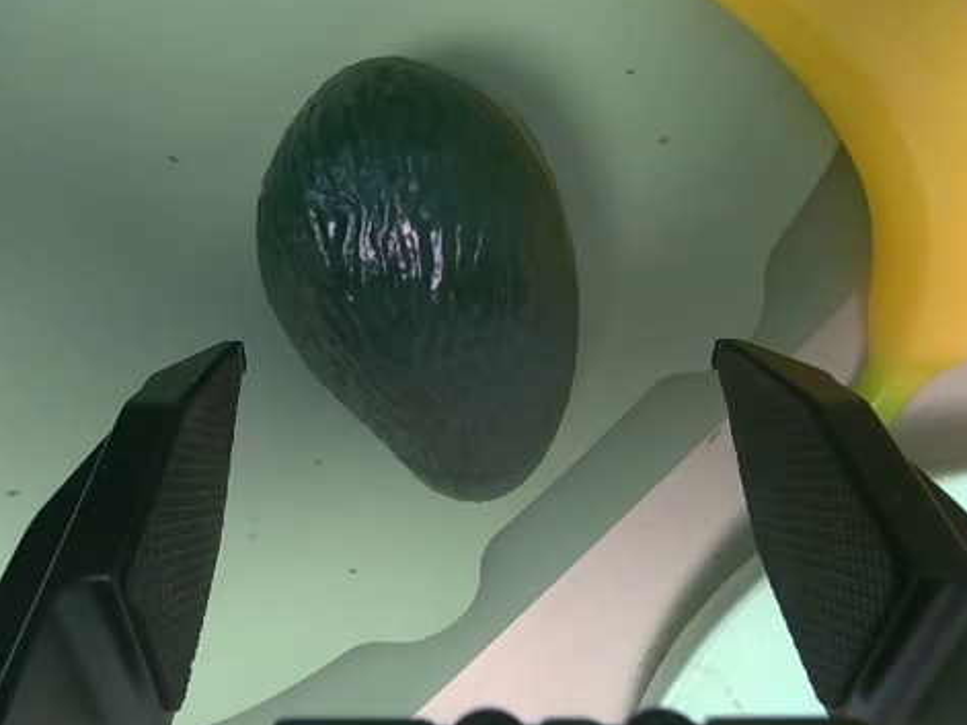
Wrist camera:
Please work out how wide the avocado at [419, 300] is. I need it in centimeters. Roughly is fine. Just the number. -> 8
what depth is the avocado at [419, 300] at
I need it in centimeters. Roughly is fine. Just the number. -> 14
